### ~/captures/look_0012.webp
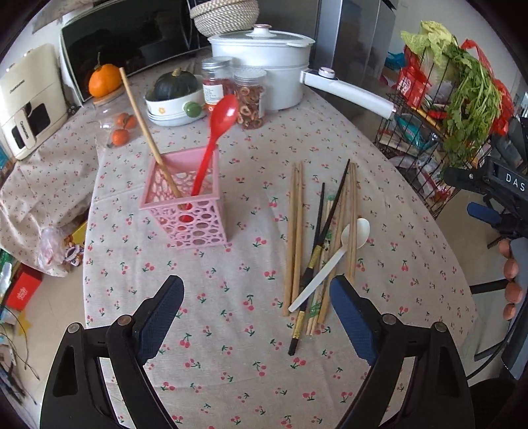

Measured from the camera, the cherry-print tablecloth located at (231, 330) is 20.2 cm away.
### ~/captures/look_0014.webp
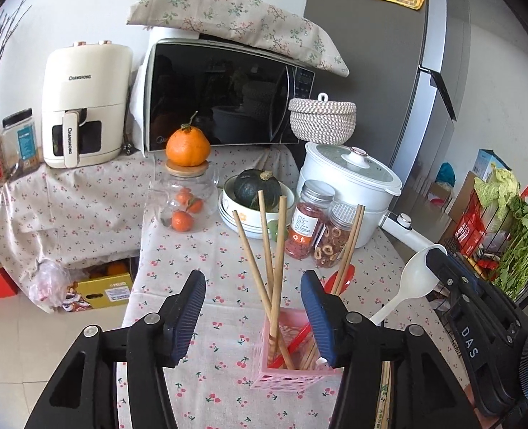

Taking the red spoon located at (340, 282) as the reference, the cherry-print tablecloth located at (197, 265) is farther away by 15.4 cm.
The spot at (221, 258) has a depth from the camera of 39.1 cm.
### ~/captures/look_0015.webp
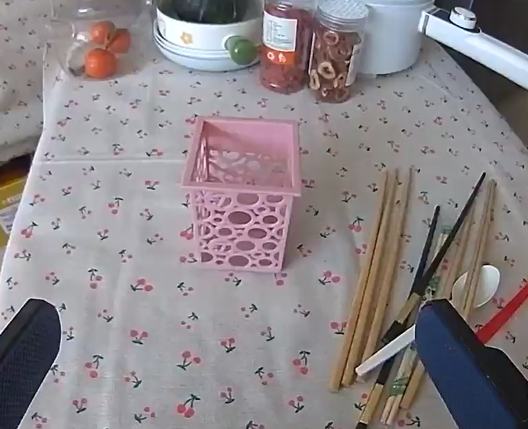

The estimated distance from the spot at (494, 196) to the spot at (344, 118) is 19.8 cm.
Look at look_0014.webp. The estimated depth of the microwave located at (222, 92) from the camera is 44.9 cm.
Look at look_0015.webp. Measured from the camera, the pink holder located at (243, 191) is 27.2 cm away.
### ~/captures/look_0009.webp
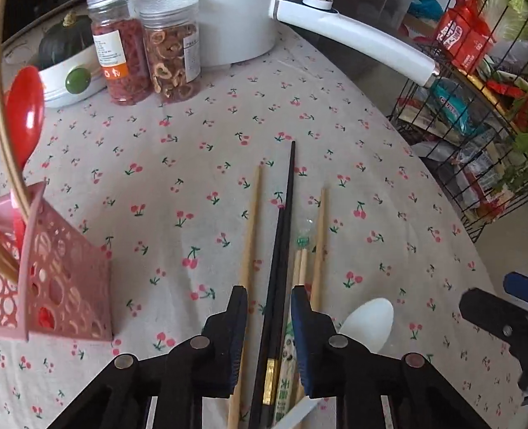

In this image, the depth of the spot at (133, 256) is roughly 18.0 cm.
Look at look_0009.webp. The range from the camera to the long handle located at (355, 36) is 22.3 cm.
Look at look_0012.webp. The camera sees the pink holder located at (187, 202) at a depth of 16.8 cm.
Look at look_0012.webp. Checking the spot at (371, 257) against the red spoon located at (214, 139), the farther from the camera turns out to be the spot at (371, 257).
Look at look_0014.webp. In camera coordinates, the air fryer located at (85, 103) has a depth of 30.7 cm.
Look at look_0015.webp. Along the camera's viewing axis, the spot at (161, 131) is 45.2 cm out.
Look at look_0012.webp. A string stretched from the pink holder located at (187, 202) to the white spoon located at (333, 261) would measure 17.5 cm.
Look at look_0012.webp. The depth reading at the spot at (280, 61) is 29.8 cm.
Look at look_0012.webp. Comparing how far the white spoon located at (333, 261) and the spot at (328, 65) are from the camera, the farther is the spot at (328, 65).
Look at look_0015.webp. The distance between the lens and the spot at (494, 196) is 42.3 cm.
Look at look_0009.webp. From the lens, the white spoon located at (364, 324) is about 16.3 cm away.
